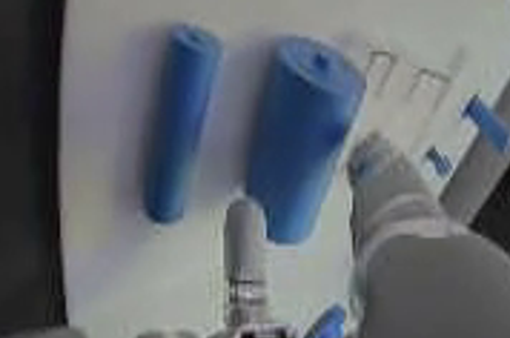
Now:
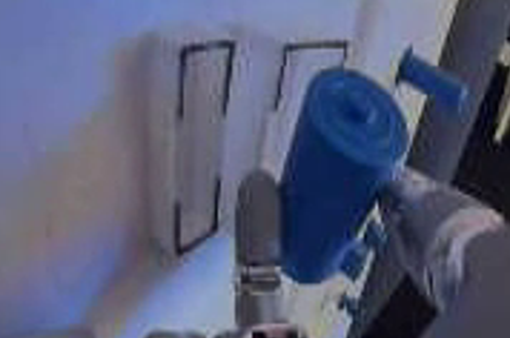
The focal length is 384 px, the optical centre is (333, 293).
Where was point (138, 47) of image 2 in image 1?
[345, 32]
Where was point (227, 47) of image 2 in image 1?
[393, 55]
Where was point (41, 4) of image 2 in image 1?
out of view
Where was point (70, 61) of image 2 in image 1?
[314, 24]
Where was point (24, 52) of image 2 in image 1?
[298, 6]
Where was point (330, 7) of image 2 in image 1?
[440, 47]
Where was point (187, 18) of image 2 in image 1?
[371, 26]
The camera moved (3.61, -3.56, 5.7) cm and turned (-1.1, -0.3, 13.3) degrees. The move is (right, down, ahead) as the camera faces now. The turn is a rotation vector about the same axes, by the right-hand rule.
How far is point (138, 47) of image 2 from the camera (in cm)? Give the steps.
Match in image 1: (345, 32)
Lens distortion: too large to triangulate
Depth by eye ≈ 8.5 cm
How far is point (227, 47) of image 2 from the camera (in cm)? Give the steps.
Match in image 1: (393, 55)
Lens distortion: too large to triangulate
Depth by eye ≈ 9.7 cm
